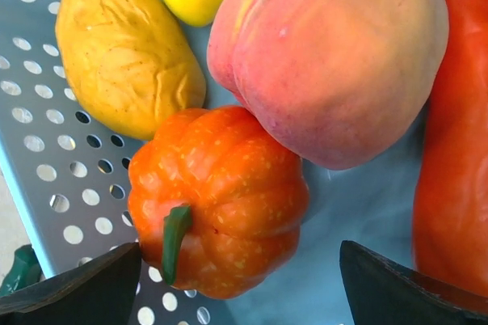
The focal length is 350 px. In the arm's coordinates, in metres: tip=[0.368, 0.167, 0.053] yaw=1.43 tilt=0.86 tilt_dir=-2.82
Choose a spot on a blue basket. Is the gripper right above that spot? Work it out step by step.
Blue basket: pixel (63, 156)
Spot straight below the gripper: (239, 250)
Offset right in the image ~ -0.077 m
Offset up in the image ~ 0.041 m
Image right, in the arm's axes = (cos(yaw), sin(yaw)) = (cos(1.43), sin(1.43)) = (0.140, 0.990)
Image up, in the arm's axes = (-sin(yaw), cos(yaw)) = (-0.990, 0.140)
Move = offset right * image right + offset up * image up = -0.077 * (0.140, 0.990) + 0.041 * (-0.990, 0.140) = (-0.051, -0.070) m
New position = tip + move = (0.368, 0.167) + (-0.051, -0.070) = (0.317, 0.097) m
Distance to move = sqrt((-0.051)**2 + (-0.070)**2) = 0.087 m
Lined up (within 0.02 m)? 0.087 >= 0.02, so no
